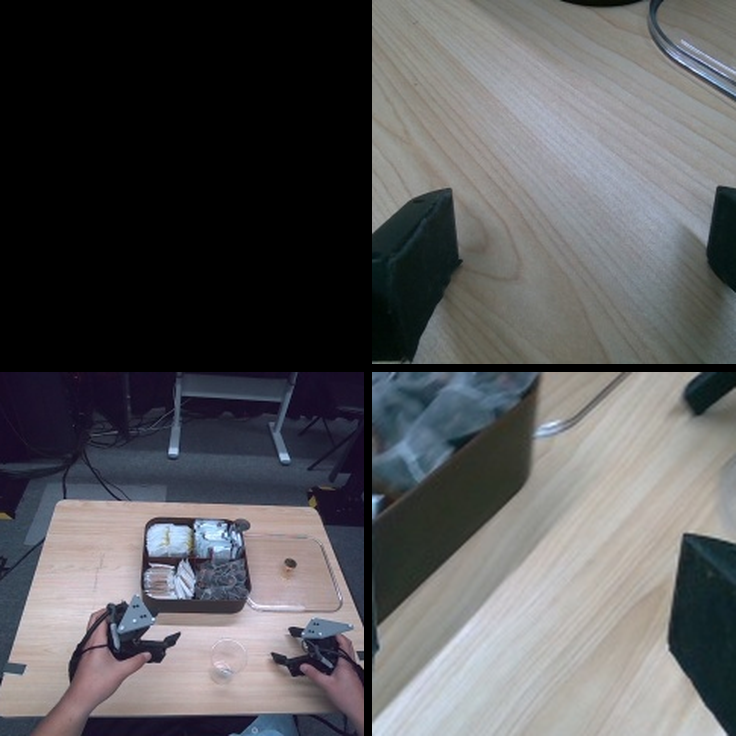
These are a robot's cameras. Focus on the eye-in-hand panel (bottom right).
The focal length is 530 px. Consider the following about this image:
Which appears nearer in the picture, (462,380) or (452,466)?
(452,466)

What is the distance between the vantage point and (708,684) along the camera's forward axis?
0.100m

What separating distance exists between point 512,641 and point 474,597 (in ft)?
0.105

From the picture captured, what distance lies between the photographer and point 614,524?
12.01 inches

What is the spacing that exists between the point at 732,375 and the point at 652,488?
0.098 metres

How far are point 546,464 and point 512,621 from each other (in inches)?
4.76

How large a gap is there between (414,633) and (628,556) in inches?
4.80

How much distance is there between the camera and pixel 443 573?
0.270 m

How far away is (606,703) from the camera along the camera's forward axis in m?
0.231

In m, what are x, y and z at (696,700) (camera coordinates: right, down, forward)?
(0.062, 0.065, 0.237)

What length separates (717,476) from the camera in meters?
0.343

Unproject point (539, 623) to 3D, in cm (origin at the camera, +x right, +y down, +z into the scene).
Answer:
(-0.8, 3.4, 25.5)

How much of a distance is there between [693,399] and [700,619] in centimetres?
30.0

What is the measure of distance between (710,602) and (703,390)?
300mm

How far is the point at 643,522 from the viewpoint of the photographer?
309 millimetres

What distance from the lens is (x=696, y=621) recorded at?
0.343 feet

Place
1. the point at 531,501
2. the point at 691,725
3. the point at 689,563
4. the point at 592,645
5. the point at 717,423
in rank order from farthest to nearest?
the point at 717,423, the point at 531,501, the point at 592,645, the point at 691,725, the point at 689,563

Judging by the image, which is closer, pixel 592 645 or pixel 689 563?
pixel 689 563

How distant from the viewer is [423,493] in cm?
22.9

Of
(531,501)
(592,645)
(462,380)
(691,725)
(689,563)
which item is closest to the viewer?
(689,563)

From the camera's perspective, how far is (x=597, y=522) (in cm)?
30.6

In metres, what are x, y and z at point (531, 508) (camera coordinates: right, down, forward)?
(-0.014, -0.026, 0.308)

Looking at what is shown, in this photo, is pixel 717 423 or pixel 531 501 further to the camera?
pixel 717 423
